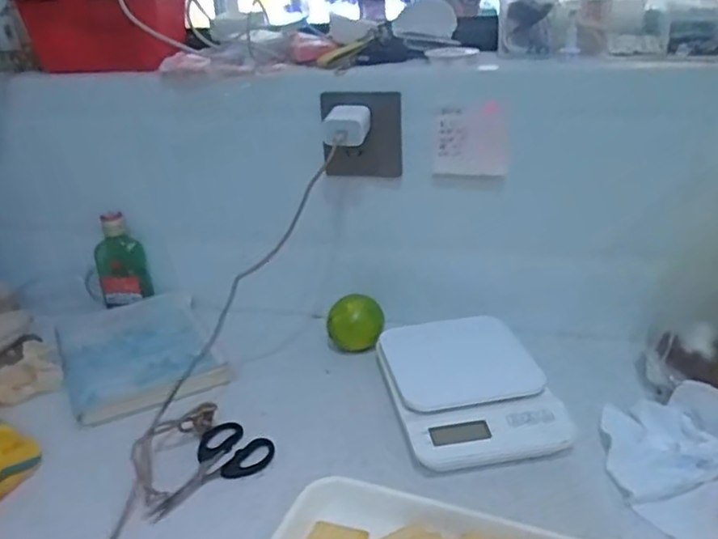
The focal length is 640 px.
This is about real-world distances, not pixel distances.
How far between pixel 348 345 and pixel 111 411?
251 mm

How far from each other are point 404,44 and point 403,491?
47.1 cm

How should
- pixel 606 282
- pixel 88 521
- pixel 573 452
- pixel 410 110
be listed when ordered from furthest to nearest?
pixel 606 282
pixel 410 110
pixel 573 452
pixel 88 521

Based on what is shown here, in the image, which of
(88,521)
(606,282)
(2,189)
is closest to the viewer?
(88,521)

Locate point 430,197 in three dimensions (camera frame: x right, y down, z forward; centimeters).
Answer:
(8.0, -8.0, 72.1)

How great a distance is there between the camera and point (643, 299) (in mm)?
697

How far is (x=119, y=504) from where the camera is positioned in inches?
20.73

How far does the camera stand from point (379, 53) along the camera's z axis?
69.8 cm

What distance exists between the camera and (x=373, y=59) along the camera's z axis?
0.695 m

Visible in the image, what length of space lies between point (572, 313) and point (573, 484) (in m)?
0.268

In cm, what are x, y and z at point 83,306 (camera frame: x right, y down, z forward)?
(-34.8, 4.6, 81.5)

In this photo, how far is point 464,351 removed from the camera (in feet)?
2.126

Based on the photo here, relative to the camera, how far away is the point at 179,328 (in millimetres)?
745

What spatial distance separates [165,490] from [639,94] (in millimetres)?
581

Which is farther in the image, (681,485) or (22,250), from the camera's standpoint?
(22,250)

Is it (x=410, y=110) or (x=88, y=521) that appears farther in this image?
(x=410, y=110)

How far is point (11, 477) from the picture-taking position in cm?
55.3

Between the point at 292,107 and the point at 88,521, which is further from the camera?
the point at 292,107

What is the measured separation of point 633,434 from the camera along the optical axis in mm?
574

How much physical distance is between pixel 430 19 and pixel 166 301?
1.516 feet

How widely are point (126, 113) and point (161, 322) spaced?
0.245 m

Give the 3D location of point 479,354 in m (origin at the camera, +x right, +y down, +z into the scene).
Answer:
(0.120, 0.085, 0.644)

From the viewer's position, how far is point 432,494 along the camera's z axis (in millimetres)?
525
